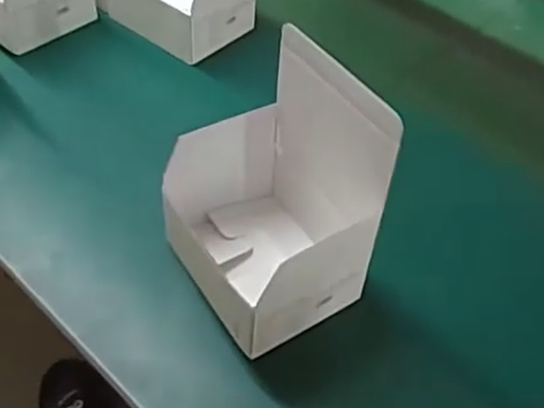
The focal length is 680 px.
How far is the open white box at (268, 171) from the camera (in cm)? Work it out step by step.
Endpoints: (384, 101), (202, 295)
True size ≈ 20.9 cm
Apparent size = √((384 - 202)² + (295 - 101)²) = 266 px
Depth = focal length × true size / apparent size = 680 × 20.9 / 266 = 53.4 cm
